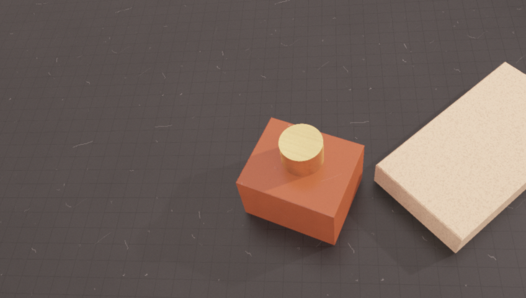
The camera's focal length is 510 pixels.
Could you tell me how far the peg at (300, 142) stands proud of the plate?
approx. 0.7 in
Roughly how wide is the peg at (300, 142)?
approx. 1.1 in
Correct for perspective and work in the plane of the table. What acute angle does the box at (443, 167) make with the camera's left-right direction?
approx. 38 degrees
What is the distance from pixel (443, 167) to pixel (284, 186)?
approx. 4.2 in
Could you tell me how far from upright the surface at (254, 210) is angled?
approx. 0 degrees
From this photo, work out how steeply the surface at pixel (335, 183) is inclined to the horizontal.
approx. 0 degrees
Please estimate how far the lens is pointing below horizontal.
approx. 56 degrees
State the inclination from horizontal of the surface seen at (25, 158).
approx. 0 degrees
